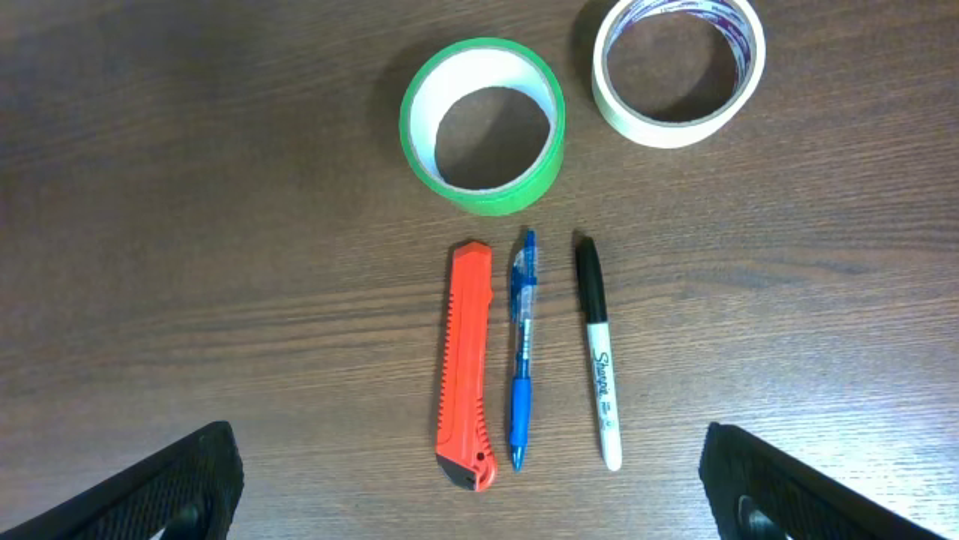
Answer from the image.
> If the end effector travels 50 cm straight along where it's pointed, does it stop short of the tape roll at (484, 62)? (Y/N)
N.
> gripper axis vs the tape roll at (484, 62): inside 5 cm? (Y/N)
N.
